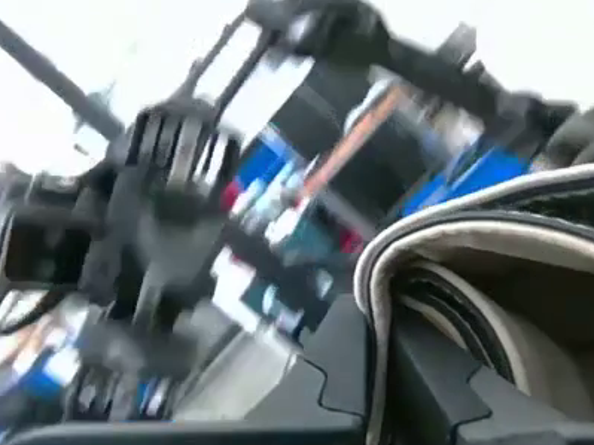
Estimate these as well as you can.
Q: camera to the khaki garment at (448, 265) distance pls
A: The distance from the camera to the khaki garment at (448, 265) is 0.096 meters.
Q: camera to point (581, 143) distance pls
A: The distance from the camera to point (581, 143) is 0.445 meters.
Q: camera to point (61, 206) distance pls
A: The distance from the camera to point (61, 206) is 0.283 meters.
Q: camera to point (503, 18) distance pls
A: The distance from the camera to point (503, 18) is 1.595 meters.
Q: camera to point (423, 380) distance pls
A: The distance from the camera to point (423, 380) is 0.069 meters.
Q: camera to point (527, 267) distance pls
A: The distance from the camera to point (527, 267) is 0.092 meters.
